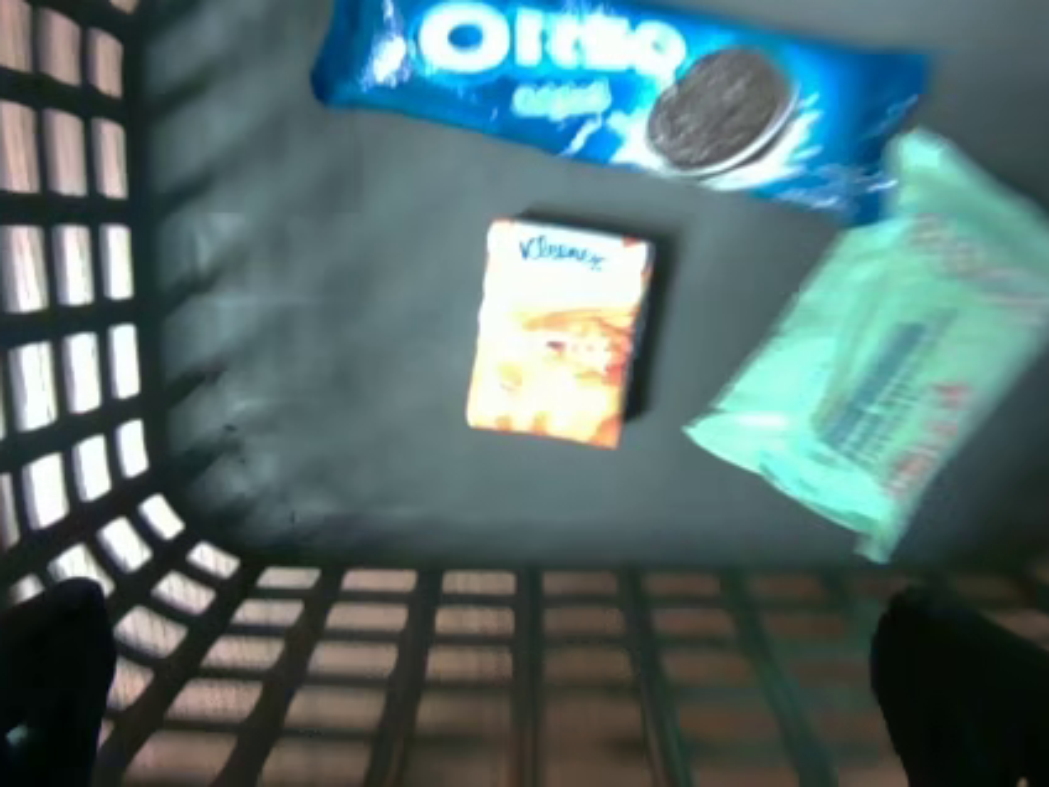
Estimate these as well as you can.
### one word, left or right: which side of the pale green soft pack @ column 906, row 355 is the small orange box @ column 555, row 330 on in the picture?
left

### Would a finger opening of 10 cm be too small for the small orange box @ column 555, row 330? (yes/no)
no

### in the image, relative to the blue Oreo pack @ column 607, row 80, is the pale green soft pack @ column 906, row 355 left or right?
right

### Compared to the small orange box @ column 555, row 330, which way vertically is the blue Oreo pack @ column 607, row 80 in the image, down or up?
up

